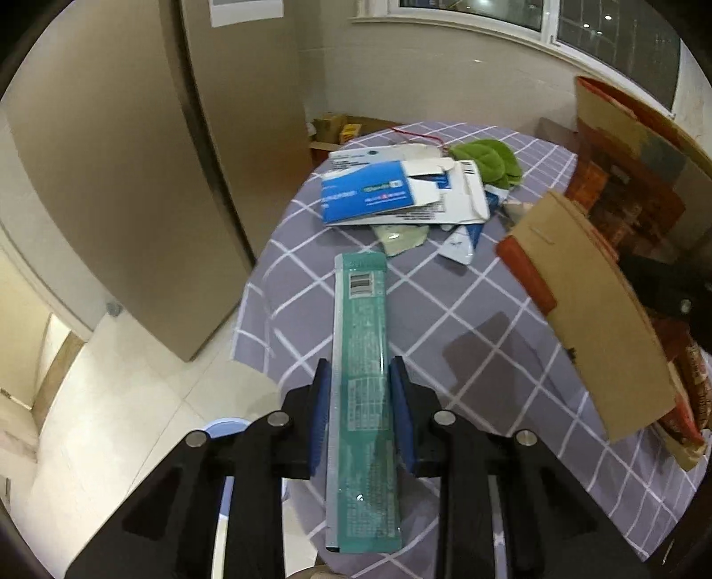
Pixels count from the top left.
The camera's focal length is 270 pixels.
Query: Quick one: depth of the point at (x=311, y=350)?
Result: The camera is 136 millimeters from the point at (x=311, y=350).
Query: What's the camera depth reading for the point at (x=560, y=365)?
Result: It's about 123 millimeters away.
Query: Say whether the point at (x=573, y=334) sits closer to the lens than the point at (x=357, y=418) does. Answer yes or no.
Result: yes
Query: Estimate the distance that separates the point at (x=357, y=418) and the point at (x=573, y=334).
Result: They're about 96 millimeters apart.
